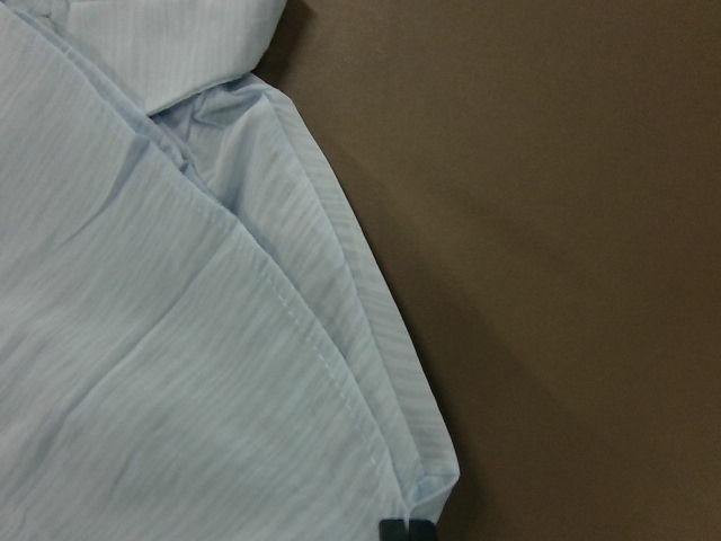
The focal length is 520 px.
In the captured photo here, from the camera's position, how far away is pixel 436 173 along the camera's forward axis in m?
0.191

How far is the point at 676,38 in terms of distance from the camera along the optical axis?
0.174 m

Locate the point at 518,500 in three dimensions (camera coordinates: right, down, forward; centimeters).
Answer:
(5.4, 8.0, 17.9)

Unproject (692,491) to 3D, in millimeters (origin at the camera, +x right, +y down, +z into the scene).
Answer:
(106, 72, 167)

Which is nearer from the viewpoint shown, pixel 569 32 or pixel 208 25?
pixel 569 32

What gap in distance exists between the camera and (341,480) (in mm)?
171

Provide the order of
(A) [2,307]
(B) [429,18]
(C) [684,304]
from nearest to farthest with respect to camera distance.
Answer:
(C) [684,304]
(B) [429,18]
(A) [2,307]

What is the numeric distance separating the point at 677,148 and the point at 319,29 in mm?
136

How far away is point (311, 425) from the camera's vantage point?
0.180m

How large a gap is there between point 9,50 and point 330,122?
0.593 feet

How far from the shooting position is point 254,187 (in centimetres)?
20.5

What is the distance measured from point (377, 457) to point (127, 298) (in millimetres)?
126

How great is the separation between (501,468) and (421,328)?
55 millimetres

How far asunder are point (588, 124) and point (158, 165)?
0.557ft

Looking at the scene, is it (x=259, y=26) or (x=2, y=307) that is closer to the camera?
(x=259, y=26)

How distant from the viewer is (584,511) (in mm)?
174

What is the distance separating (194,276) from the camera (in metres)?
0.209

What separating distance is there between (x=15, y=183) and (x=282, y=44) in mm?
150

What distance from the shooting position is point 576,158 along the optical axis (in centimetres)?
18.0

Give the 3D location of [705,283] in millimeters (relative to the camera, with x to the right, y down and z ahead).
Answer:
(112, 5, 169)

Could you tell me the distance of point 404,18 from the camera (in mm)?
196

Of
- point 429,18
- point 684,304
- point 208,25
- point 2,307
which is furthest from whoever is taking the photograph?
point 2,307
